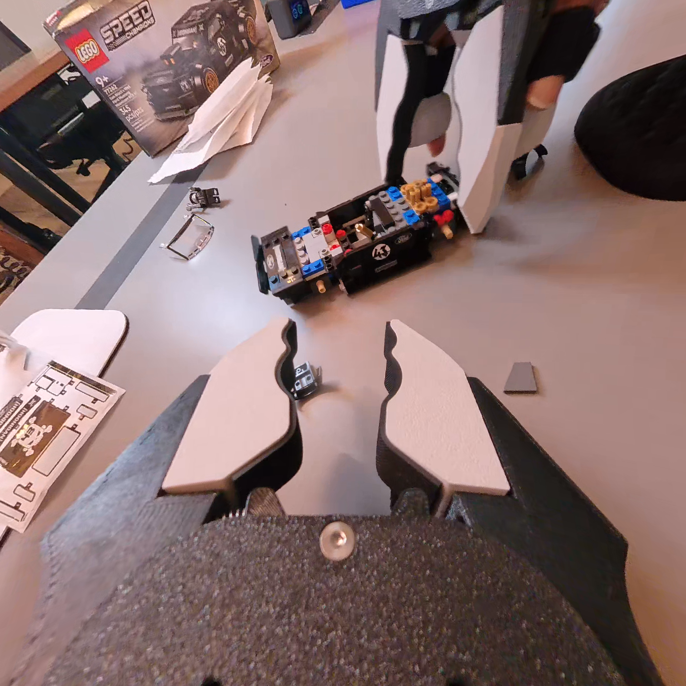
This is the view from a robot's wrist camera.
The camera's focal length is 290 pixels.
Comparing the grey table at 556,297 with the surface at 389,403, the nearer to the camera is the surface at 389,403.
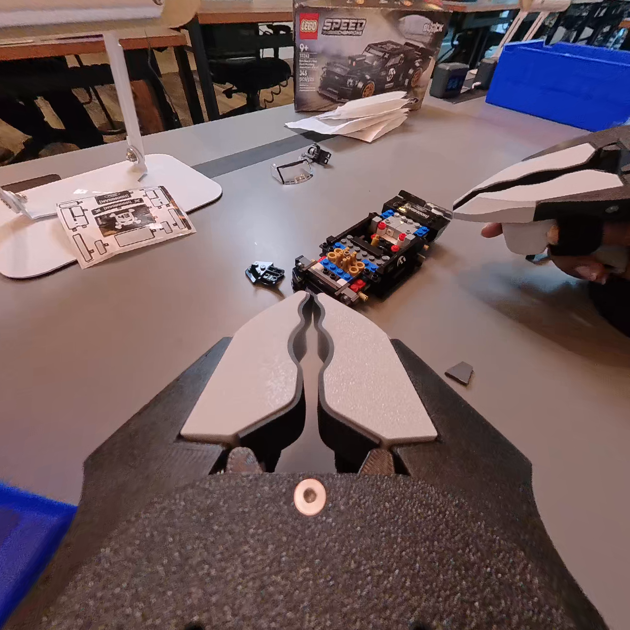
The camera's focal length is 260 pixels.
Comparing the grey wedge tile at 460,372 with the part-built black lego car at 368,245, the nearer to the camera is the grey wedge tile.
